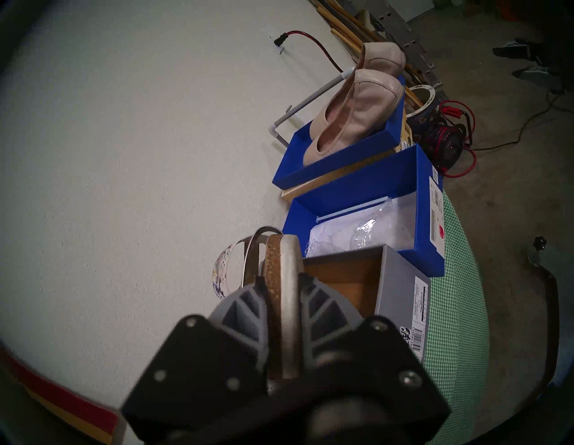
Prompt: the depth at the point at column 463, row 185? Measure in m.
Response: 1.164

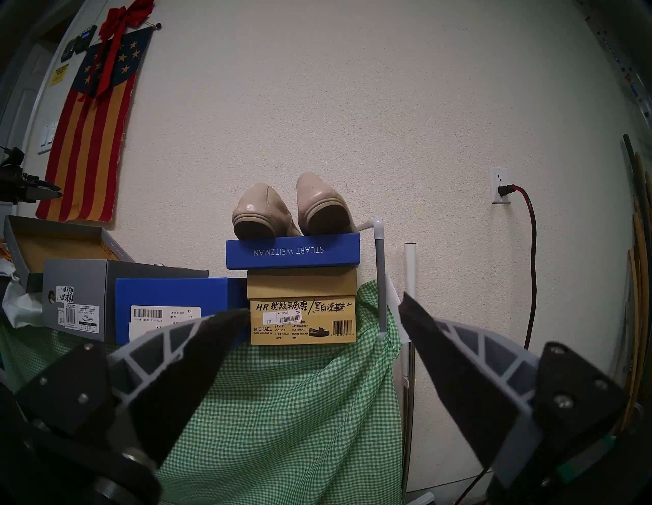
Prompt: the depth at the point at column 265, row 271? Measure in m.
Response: 0.319

